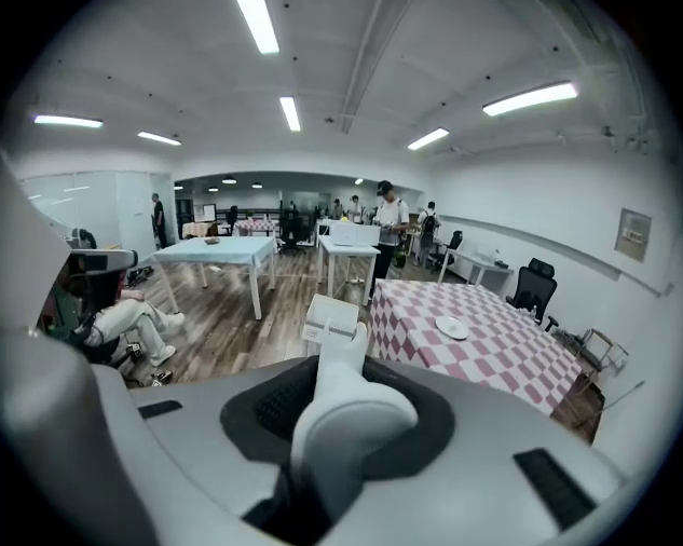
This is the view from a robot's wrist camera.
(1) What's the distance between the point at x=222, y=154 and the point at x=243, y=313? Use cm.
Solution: That's roughly 417.7 cm.
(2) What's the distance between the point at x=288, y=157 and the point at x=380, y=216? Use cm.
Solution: That's roughly 307.8 cm.
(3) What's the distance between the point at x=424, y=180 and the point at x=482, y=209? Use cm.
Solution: That's roughly 211.7 cm.
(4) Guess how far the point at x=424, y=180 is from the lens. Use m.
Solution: Looks like 4.148 m.
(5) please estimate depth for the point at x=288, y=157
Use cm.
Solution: Its depth is about 344.5 cm.
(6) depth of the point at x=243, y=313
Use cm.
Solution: The point at x=243, y=313 sits about 165.6 cm away.
